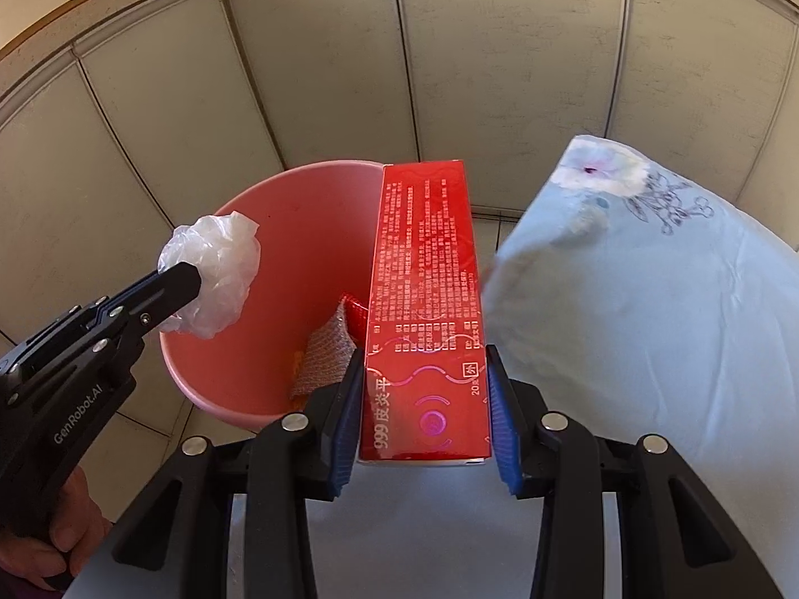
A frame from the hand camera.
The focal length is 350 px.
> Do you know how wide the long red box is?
3.9 cm
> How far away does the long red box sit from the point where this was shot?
13.4 cm
